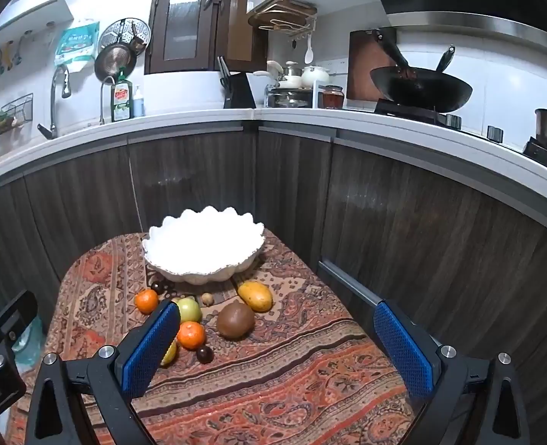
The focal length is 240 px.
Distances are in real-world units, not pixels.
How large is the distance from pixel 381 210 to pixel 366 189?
0.05m

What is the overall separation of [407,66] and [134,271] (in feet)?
2.67

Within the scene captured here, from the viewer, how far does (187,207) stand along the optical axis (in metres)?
0.79

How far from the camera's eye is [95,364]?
1.99 inches

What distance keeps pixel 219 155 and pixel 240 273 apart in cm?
45.8

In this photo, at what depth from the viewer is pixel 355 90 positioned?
0.97 meters

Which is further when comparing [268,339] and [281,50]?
[281,50]

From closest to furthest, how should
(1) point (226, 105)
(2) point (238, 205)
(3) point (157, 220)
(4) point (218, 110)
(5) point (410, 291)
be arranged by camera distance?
(5) point (410, 291)
(4) point (218, 110)
(3) point (157, 220)
(2) point (238, 205)
(1) point (226, 105)

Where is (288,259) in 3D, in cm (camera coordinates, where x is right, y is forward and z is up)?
(3.6, 54.8, -8.7)

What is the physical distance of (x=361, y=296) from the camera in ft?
1.76

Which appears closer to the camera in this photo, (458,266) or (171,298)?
(458,266)

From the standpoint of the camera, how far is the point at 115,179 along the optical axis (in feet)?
2.00

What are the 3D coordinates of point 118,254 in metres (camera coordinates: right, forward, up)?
(-0.419, 0.532, -0.081)

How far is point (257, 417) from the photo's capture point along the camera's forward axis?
22.6 centimetres

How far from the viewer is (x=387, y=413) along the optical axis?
7.83 inches

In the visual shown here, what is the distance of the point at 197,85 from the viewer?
42.70 inches

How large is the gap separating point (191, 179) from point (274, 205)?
0.30m

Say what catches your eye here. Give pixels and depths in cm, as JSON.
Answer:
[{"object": "mango", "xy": [255, 296], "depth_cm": 39.7}, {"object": "wok", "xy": [420, 87], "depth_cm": 42.4}, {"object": "brown round fruit", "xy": [235, 319], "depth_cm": 33.5}]
